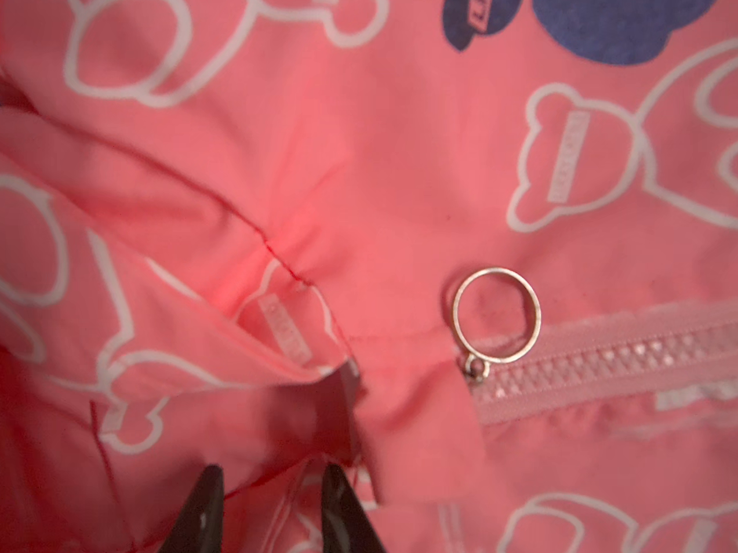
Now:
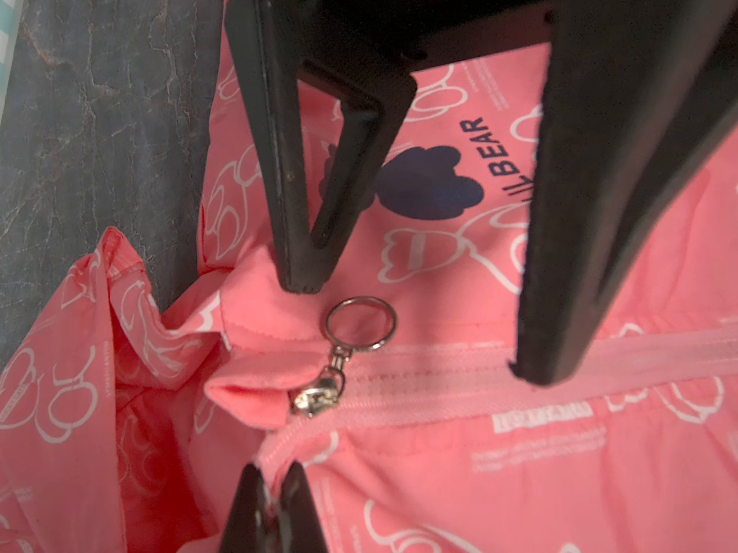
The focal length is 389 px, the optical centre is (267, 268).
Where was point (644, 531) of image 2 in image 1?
out of view
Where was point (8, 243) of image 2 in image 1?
out of view
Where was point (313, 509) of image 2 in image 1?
moved
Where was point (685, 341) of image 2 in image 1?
out of view
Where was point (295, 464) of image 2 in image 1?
moved
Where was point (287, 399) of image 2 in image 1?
moved
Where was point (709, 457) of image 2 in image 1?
out of view
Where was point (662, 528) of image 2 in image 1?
out of view
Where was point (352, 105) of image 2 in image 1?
moved
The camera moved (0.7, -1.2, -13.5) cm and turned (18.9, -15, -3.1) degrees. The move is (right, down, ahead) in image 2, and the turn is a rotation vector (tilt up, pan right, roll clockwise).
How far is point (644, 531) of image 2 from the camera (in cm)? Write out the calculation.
Match in image 1: out of view, so can't triangulate
Estimated depth ≈ 12.7 cm
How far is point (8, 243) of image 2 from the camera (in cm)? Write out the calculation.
Match in image 1: out of view, so can't triangulate
Estimated depth ≈ 31.4 cm
